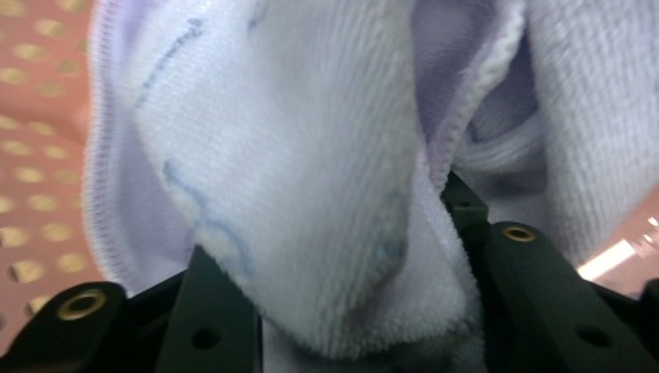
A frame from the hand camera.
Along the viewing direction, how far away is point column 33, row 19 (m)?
Point column 33, row 19 sits about 0.140 m away.
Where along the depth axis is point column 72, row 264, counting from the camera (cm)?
It's roughly 13.4 cm from the lens.
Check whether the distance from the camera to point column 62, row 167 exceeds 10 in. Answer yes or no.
No.
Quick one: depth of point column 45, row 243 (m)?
Roughly 0.129 m.
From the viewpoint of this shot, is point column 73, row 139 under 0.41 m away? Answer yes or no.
Yes.
